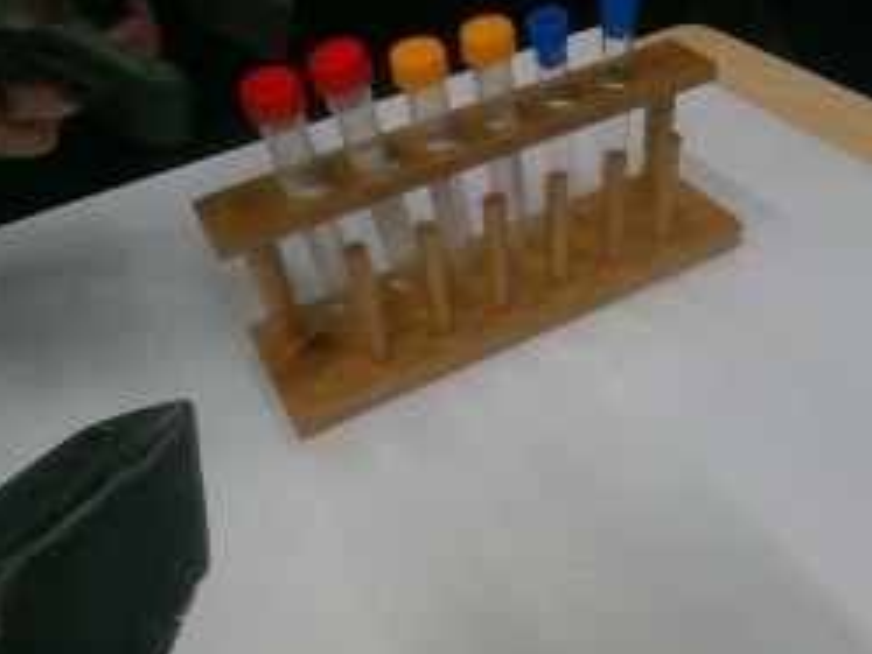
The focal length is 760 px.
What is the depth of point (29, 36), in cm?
21.8
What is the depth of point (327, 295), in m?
0.367
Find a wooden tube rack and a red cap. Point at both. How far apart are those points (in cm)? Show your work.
Wooden tube rack: at (351, 354), depth ≈ 33.8 cm
Red cap: at (271, 99), depth ≈ 26.9 cm
Gap across the image ≈ 8.9 cm
Depth gap = 33.8 − 26.9 = 6.9 cm
Distance = √(gap across the image² + depth gap²) = √(8.9² + 6.9²) = 11.3 cm
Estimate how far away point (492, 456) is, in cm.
31.1
